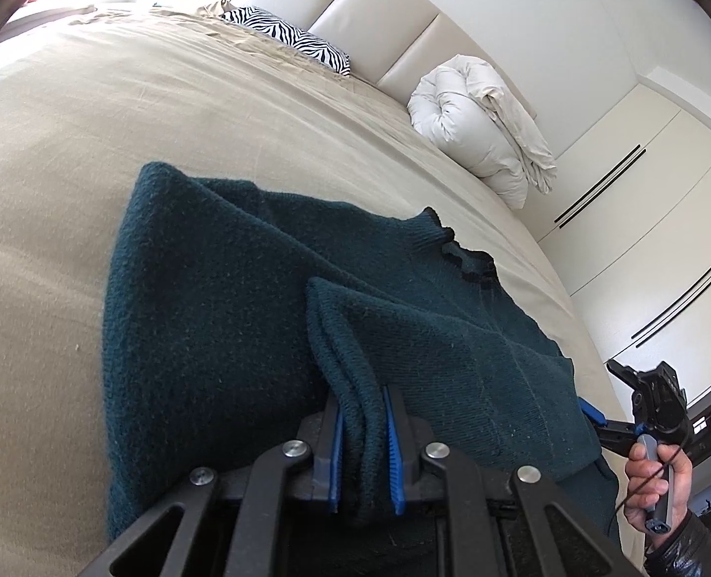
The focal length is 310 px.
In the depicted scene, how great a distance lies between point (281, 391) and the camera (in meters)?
0.102

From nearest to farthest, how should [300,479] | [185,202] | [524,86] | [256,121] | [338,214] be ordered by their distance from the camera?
[300,479] → [185,202] → [338,214] → [256,121] → [524,86]

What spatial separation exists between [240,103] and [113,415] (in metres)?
0.288

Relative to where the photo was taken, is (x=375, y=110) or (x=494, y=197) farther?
(x=494, y=197)

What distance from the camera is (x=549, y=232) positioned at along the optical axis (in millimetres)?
1837

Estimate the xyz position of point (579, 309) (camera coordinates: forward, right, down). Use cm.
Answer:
(153.1, 139.7, 10.1)

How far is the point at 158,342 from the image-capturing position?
78mm

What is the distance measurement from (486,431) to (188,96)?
33.4 cm

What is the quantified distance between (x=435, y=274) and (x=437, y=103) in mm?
1224

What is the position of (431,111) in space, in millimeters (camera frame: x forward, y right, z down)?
(1101, 311, -753)

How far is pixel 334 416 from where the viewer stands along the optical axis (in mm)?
95

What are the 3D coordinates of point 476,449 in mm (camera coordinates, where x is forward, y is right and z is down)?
(138, 65, 86)

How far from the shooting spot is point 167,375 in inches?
2.97

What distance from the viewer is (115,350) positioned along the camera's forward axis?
0.226 ft

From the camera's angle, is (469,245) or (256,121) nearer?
(256,121)

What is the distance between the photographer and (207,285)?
0.328 ft

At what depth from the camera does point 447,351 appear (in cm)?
16.0

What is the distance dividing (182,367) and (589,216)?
2.300 m

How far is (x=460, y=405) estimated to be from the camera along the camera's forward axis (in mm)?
148

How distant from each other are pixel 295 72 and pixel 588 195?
2076 millimetres

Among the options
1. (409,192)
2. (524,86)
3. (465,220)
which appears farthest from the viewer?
(524,86)

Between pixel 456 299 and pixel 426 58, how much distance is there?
1.567 metres

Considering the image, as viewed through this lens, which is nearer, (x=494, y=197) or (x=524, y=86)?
(x=494, y=197)
